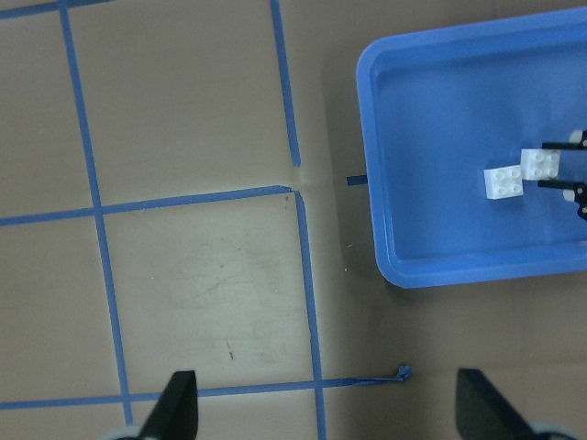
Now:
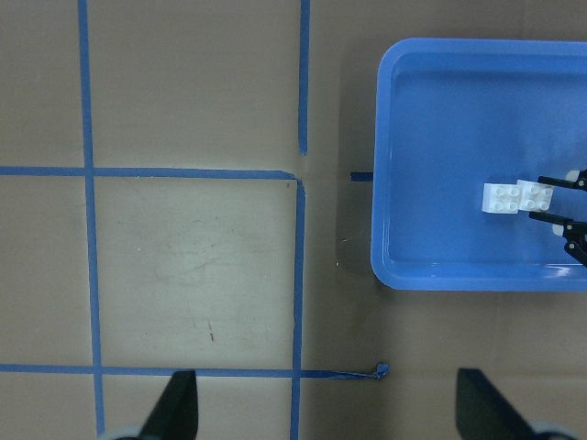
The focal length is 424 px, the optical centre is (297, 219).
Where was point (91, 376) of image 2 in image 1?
[120, 404]
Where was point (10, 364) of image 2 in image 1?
[47, 401]
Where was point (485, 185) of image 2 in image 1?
[485, 172]
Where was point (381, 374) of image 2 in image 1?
[403, 376]
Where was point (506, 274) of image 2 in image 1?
[519, 260]
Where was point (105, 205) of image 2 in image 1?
[116, 240]
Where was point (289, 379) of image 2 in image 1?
[311, 391]
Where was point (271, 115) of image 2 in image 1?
[261, 132]
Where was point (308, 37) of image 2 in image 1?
[286, 52]
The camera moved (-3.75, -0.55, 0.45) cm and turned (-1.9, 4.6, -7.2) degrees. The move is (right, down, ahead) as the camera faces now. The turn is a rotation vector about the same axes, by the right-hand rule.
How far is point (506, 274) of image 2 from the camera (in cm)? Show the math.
Match in image 1: (519, 260)
Lens distortion: small
With the camera's turn undone = (519, 260) rotated by (1.9, -4.6, 7.2) degrees = (471, 269)
Parallax in x = 471 - 506 = -35 px
Pixels from centre = 471 - 297 = 174 px
Depth = (focal length × move right - pixels from centre × move ahead) / parallax = (424 × (-3.75) - 174 × 0.45) / (-35) = (-1590 - 78.3) / (-35) = -1668.3 / (-35) = 47.7 cm
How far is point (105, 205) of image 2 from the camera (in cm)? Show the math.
Match in image 1: (116, 240)
Lens distortion: small
With the camera's turn undone = (116, 240) rotated by (1.9, -4.6, 7.2) degrees = (74, 201)
Parallax in x = 74 - 105 = -31 px
Pixels from centre = 74 - 297 = -223 px
Depth = (focal length × move right - pixels from centre × move ahead) / parallax = (424 × (-3.75) - (-223) × 0.45) / (-31) = (-1590 - (-100.35)) / (-31) = -1489.65 / (-31) = 48.1 cm
